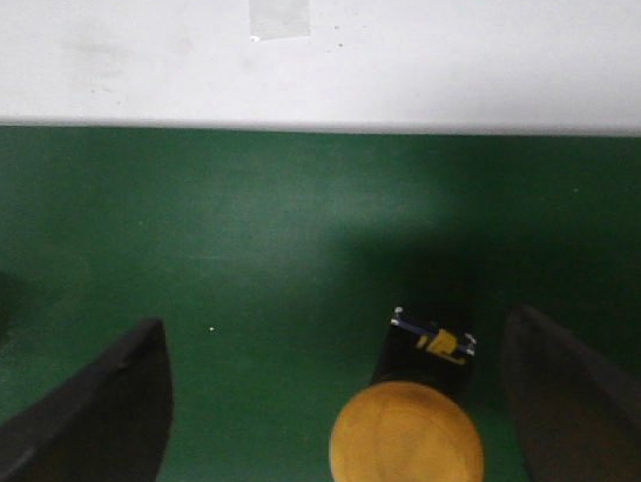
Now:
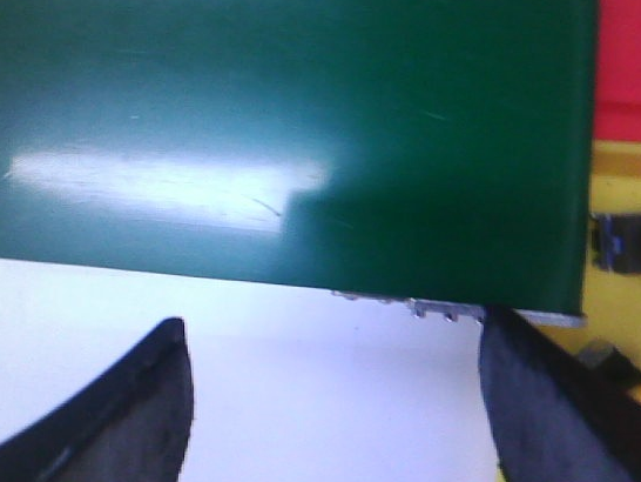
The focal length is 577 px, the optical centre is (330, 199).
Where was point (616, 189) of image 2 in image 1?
out of view
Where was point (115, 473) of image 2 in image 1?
on the gripper
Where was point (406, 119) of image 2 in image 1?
out of view
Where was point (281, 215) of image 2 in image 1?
out of view
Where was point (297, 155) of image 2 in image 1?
out of view
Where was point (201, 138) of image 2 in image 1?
out of view
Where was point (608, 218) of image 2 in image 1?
out of view
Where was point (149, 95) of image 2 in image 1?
out of view
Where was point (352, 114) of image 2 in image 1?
out of view
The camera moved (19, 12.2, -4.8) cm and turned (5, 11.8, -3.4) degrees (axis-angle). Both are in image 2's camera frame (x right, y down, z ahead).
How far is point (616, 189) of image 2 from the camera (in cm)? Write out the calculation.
Match in image 1: out of view, so can't triangulate
Depth ≈ 32.3 cm
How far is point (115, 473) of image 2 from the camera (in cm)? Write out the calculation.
Match in image 1: it moves with the camera, so can't triangulate
Depth ≈ 7.8 cm
